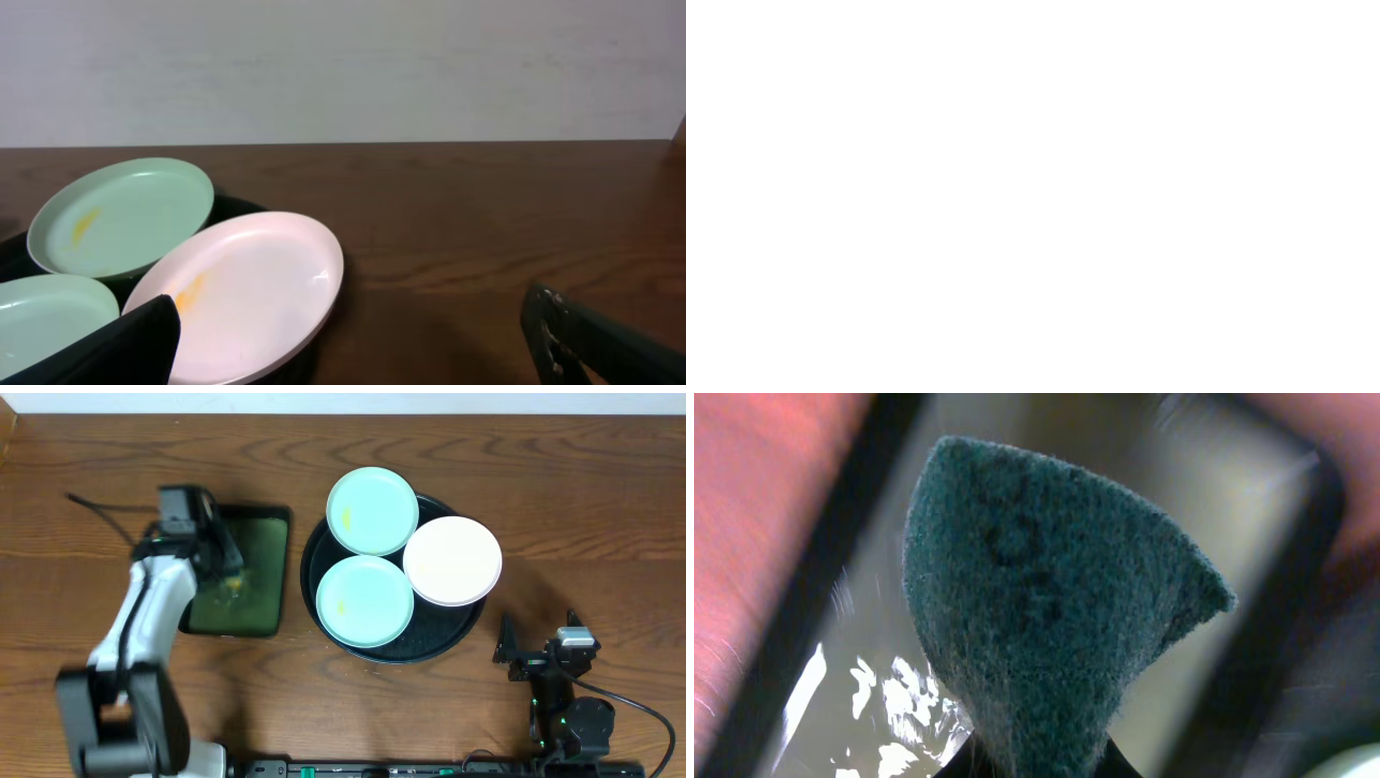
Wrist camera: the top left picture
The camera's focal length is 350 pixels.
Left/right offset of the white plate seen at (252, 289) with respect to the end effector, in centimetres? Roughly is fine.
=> About 8 centimetres left, I think.
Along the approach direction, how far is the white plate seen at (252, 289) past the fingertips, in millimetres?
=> I'd say 169 millimetres.
